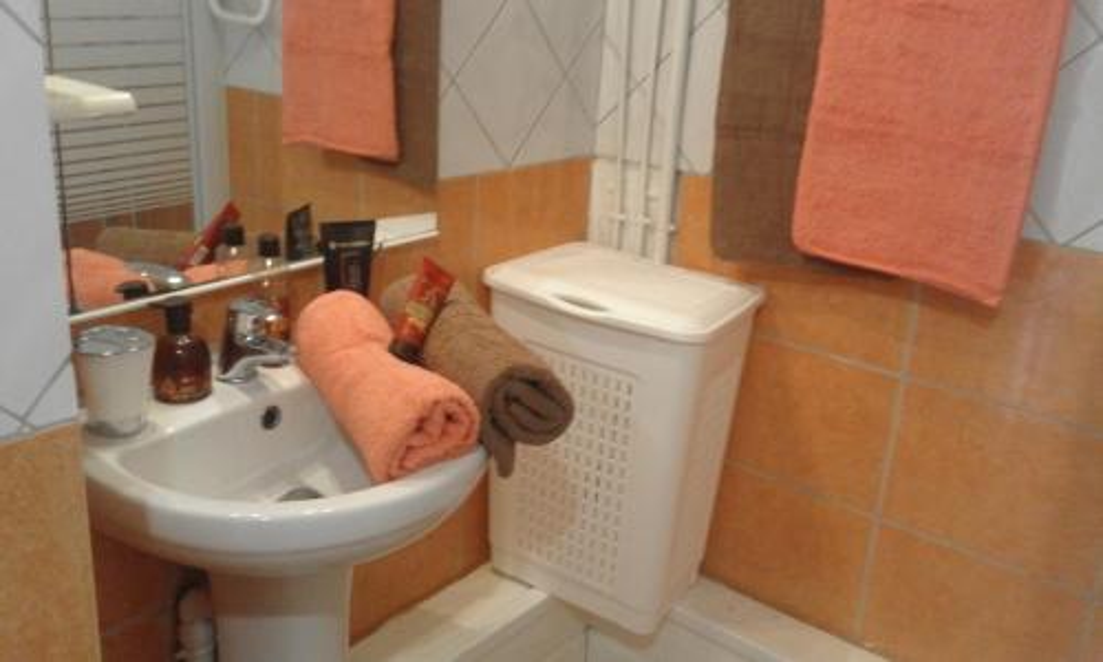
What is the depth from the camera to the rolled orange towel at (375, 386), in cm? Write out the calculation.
Opposite edges: (326, 292), (438, 463)
Physical size parallel to the image plane ≈ 21.6 cm
Apparent size = √((438 - 326)² + (463 - 292)²) = 204 px
Focal length ≈ 1040 px
Depth = focal length · physical size / apparent size = 1040 · 21.6 / 204 = 110.1 cm
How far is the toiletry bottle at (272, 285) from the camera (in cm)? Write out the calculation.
Opposite edges: (269, 233), (275, 336)
Physical size parallel to the image plane ≈ 13.3 cm
Apparent size = √((275 - 269)² + (336 - 233)²) = 103 px
Depth = focal length · physical size / apparent size = 1040 · 13.3 / 103 = 134.3 cm
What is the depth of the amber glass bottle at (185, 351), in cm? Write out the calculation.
Opposite edges: (182, 300), (182, 404)
Physical size parallel to the image plane ≈ 11.7 cm
Apparent size = 404 - 300 = 104 px
Depth = focal length · physical size / apparent size = 1040 · 11.7 / 104 = 117.0 cm
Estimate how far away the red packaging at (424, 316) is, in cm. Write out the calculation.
Opposite edges: (441, 265), (397, 356)
Physical size parallel to the image plane ≈ 12.3 cm
Apparent size = √((441 - 397)² + (356 - 265)²) = 101 px
Depth = focal length · physical size / apparent size = 1040 · 12.3 / 101 = 126.7 cm
